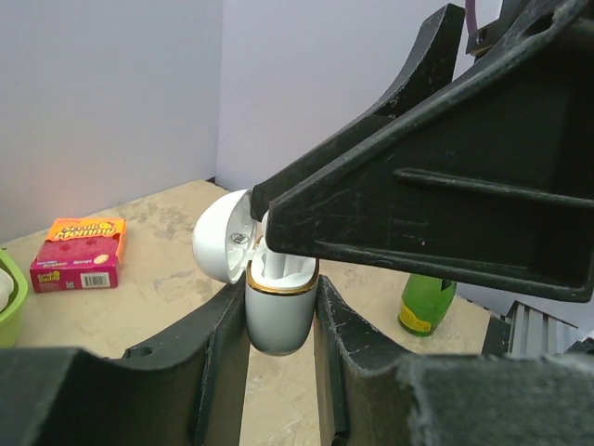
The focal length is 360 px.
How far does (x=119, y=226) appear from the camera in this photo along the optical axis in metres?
0.596

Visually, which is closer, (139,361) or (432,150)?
(139,361)

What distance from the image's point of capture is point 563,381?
3.2cm

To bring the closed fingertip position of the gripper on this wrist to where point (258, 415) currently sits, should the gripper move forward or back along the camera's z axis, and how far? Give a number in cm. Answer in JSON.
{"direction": "forward", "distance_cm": 24.6}

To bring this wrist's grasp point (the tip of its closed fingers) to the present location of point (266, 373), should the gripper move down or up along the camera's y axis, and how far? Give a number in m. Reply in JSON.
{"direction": "down", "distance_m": 0.157}

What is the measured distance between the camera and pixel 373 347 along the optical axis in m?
0.078

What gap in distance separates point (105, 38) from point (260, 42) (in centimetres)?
29.4

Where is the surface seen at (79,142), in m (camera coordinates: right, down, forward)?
(-0.386, -0.144, 0.619)

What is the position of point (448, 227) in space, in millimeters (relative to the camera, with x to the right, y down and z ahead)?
(38, 0, 95)

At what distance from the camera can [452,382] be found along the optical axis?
3.2 cm

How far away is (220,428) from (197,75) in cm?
81.3

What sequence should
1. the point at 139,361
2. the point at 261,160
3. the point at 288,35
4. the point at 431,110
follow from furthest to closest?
the point at 261,160 → the point at 288,35 → the point at 431,110 → the point at 139,361

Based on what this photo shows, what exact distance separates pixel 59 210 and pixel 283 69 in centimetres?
50.0

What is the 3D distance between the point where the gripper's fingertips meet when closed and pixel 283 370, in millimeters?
340

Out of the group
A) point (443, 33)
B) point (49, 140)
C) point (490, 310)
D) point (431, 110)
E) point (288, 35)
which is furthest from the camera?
point (288, 35)

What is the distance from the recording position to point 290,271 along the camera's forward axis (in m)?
0.108

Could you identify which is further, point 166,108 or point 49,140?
point 166,108

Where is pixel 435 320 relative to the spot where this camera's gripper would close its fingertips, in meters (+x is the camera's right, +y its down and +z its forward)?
(0.200, 0.111, 0.372)

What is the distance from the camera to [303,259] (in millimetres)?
113

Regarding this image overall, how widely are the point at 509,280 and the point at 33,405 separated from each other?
0.321 ft

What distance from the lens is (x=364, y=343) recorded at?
8.0 centimetres

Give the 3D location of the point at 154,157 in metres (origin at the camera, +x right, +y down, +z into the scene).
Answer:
(-0.314, -0.145, 0.763)

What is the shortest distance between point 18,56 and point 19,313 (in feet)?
1.196

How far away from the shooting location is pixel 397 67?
24.19 inches

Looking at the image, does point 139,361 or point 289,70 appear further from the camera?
point 289,70

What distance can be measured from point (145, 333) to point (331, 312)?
0.437 meters

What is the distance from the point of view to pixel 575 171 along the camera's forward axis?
91 mm
